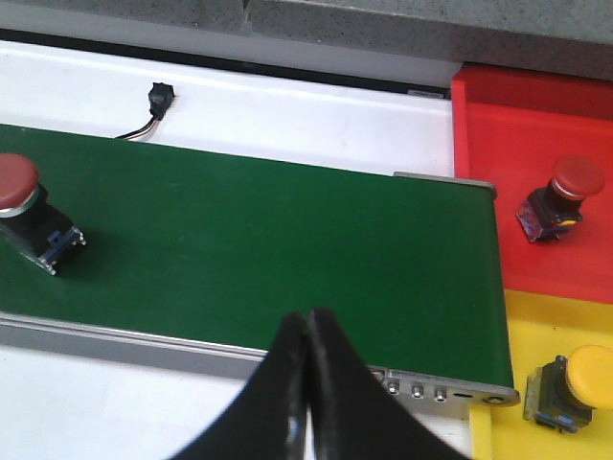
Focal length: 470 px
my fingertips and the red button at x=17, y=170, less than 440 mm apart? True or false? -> true
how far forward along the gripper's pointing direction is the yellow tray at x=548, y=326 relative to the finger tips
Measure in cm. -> 20.7 cm.
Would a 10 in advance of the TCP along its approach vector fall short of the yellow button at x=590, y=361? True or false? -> false
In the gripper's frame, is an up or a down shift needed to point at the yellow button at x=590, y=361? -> The gripper should go down.
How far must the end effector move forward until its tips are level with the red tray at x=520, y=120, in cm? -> Around 38.9 cm forward.
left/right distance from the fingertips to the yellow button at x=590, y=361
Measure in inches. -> From here, 6.6 in to the right.
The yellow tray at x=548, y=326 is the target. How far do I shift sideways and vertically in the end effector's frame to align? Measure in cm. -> Go 18.4 cm to the right and 13.1 cm down.
